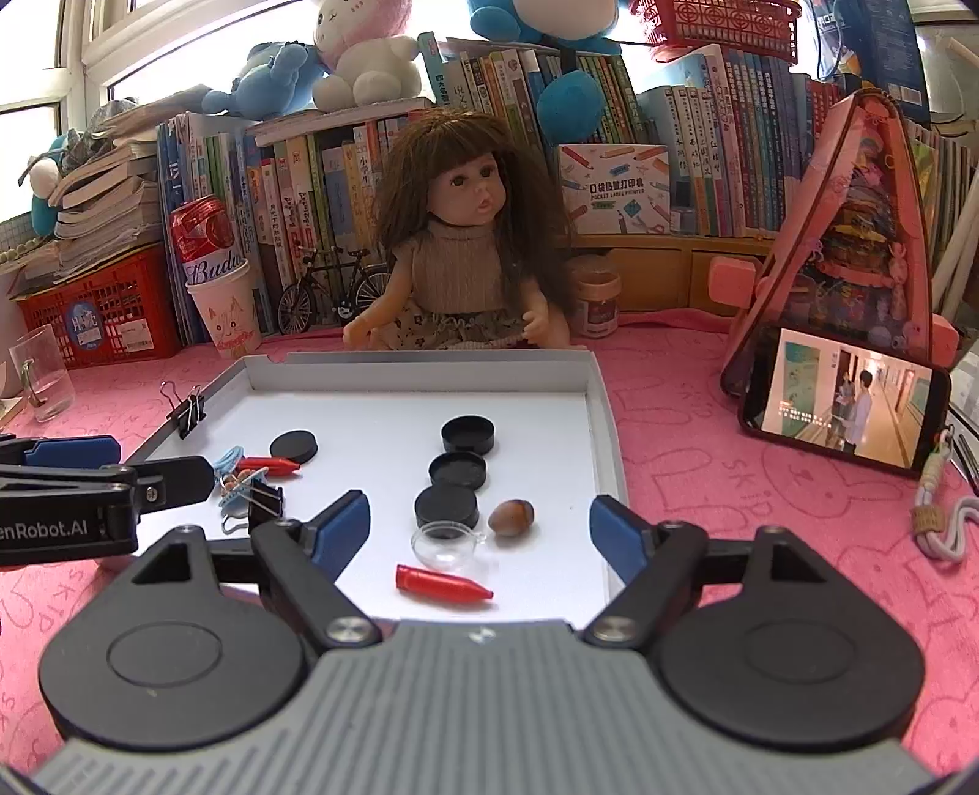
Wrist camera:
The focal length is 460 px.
Which half of a mirrored copy of this photo contains the phone, right or left?

left

Suppose the phone gets flicked horizontally so it leaves the picture as soon as possible. Does it go right or left?

right

